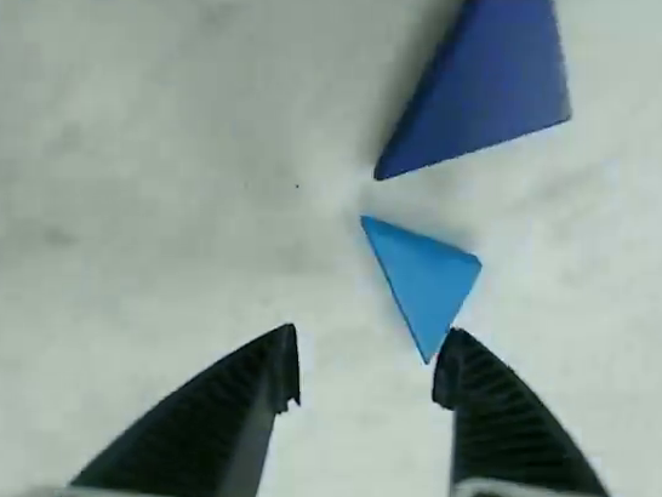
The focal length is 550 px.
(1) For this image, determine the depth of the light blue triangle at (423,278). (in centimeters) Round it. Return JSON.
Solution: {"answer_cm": 15}
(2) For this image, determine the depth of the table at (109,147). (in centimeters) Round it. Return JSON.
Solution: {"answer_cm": 14}
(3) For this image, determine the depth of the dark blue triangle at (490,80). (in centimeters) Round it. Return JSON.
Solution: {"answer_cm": 13}
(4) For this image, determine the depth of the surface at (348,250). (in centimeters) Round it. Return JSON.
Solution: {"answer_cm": 15}
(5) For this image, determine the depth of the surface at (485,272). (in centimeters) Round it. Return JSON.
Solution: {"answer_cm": 16}
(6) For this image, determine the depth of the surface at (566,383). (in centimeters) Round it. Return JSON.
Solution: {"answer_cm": 17}
